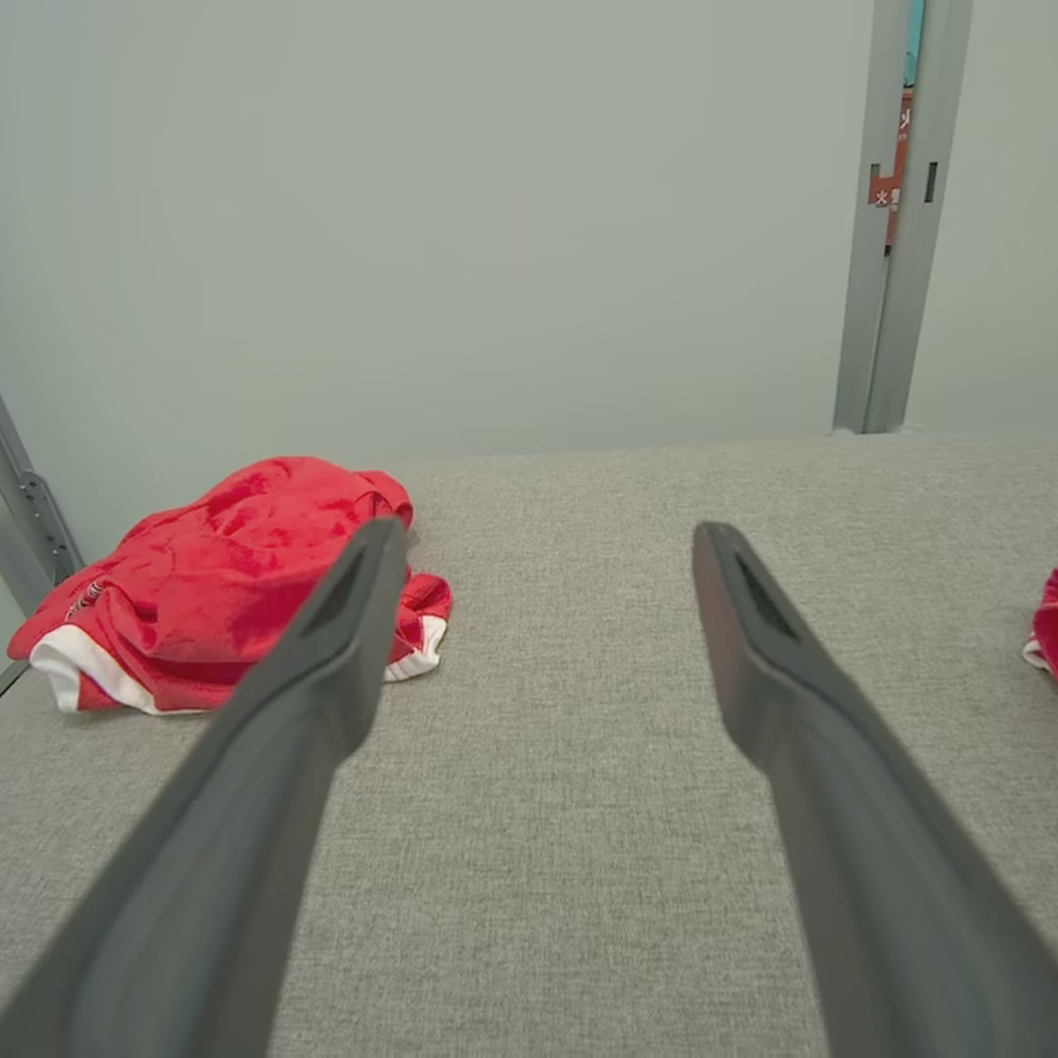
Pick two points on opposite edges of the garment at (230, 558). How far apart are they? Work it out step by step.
Actual span ≈ 17.2 cm
Edges: (69, 711), (331, 464)
Apparent span = √((331 - 69)² + (711 - 464)²) = 360 px
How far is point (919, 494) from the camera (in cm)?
38.0
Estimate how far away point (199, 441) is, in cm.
83.9
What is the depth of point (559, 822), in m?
0.234
